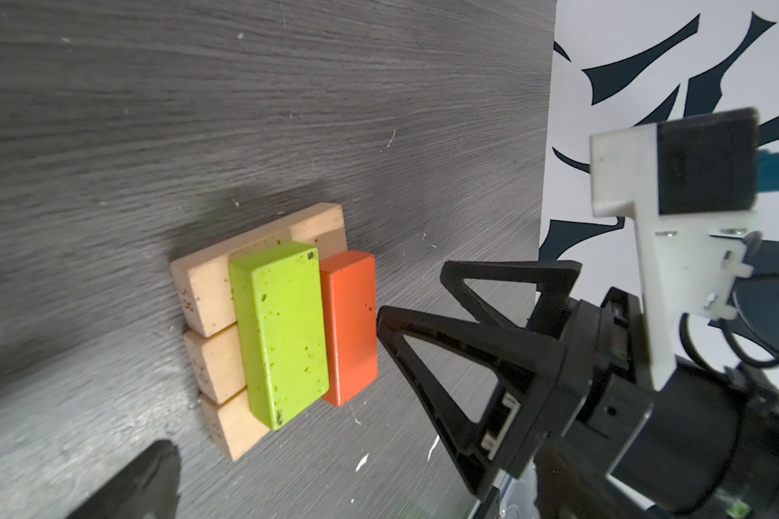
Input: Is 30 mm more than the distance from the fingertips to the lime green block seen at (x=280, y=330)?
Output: no
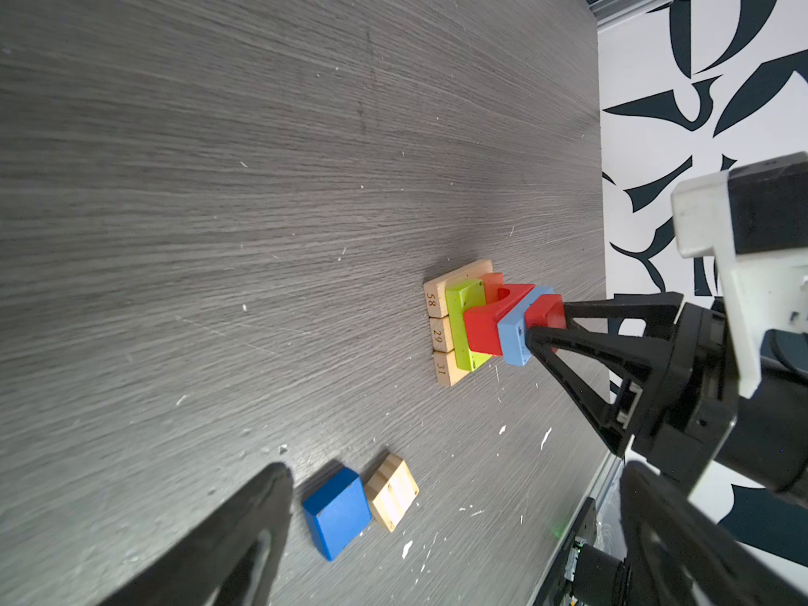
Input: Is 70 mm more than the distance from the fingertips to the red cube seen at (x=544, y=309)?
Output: no
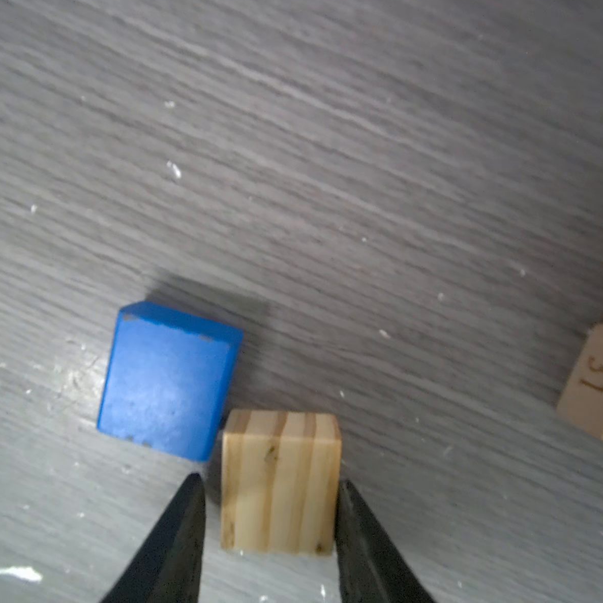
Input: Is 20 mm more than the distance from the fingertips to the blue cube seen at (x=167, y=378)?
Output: no
